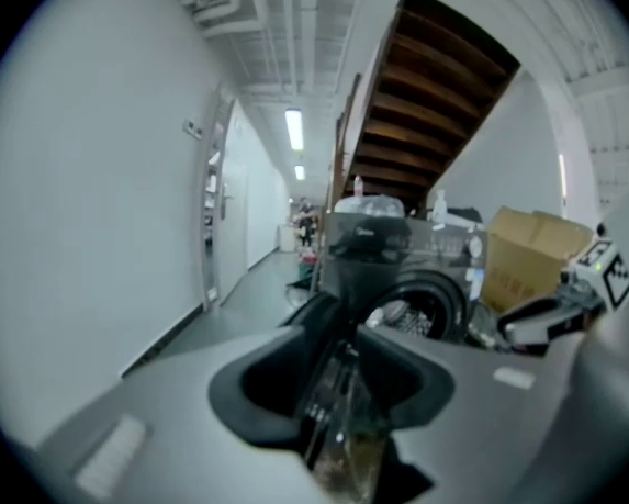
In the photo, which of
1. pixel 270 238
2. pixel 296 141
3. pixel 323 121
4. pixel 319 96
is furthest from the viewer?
pixel 270 238

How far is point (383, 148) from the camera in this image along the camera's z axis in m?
1.541

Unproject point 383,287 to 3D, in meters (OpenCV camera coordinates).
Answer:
(0.194, 0.101, 0.438)

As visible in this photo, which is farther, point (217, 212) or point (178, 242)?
point (217, 212)

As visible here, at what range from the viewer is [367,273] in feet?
1.438

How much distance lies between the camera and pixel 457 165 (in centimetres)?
144.9

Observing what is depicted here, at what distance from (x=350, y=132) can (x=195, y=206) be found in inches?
69.26

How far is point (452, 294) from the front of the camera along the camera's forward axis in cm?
43.8

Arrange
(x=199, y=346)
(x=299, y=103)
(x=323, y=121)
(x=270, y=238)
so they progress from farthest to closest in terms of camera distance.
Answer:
1. (x=270, y=238)
2. (x=323, y=121)
3. (x=299, y=103)
4. (x=199, y=346)

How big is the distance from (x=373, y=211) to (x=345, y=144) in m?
1.223

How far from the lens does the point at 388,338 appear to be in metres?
0.072

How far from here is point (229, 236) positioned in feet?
5.464

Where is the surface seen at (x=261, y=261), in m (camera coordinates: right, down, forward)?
(-0.994, 0.189, 3.067)

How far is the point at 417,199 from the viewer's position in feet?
6.990

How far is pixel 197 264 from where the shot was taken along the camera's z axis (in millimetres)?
1252

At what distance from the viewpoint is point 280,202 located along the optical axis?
14.008 ft

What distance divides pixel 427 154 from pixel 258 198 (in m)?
2.533

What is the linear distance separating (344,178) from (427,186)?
1.169 metres

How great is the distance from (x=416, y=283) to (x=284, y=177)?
14.678 ft

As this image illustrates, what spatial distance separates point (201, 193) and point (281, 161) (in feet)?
10.226

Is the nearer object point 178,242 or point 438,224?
point 438,224

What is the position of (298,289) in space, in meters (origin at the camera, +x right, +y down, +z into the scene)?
(-0.206, 0.462, 2.021)

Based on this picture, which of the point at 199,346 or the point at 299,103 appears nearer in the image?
the point at 199,346
